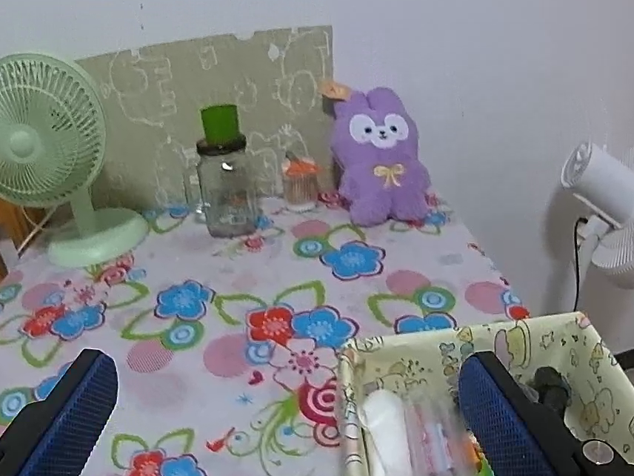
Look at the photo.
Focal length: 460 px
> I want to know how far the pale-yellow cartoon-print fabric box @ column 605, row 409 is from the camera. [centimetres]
About 24.1 centimetres
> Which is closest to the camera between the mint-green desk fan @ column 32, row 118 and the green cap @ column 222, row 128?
The mint-green desk fan
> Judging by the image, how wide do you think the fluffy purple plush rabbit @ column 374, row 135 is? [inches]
About 4.8 inches
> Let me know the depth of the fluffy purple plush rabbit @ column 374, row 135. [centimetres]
About 65.8 centimetres
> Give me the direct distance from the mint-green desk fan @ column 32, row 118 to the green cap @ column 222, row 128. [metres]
About 0.256 metres
